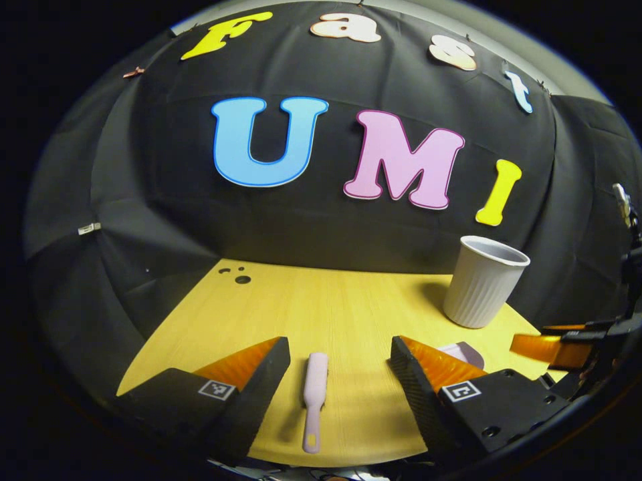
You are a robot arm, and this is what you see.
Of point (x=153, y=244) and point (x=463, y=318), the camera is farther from point (x=153, y=244).
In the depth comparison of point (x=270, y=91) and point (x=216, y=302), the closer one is point (x=270, y=91).
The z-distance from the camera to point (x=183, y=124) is 0.436 m.
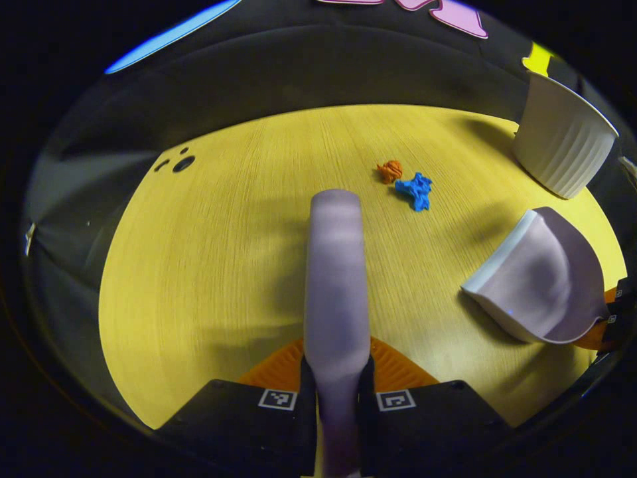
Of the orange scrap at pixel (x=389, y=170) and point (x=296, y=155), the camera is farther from point (x=296, y=155).
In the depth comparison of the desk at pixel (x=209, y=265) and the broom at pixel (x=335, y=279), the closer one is the broom.
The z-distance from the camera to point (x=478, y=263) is 0.163 m.
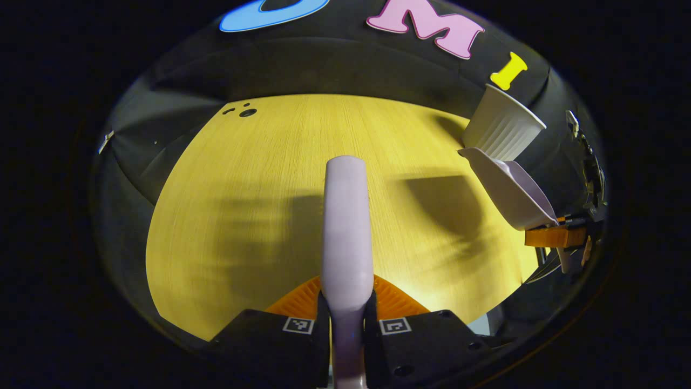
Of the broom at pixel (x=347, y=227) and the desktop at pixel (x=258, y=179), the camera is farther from the desktop.
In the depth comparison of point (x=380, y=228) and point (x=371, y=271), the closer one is point (x=371, y=271).
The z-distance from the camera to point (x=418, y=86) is 0.445 m.
